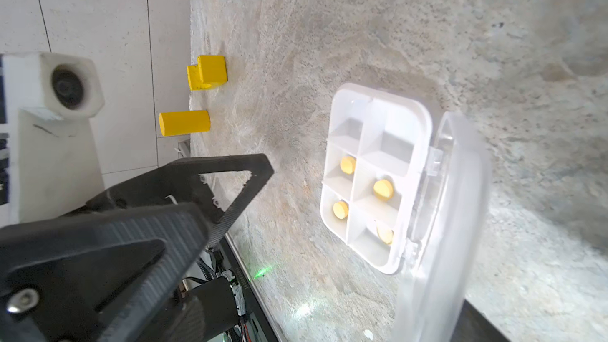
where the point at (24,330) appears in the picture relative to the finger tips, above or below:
below
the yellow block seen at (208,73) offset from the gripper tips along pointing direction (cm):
27.1
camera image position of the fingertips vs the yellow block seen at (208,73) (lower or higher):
lower
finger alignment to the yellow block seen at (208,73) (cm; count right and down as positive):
(-13.5, -1.3)
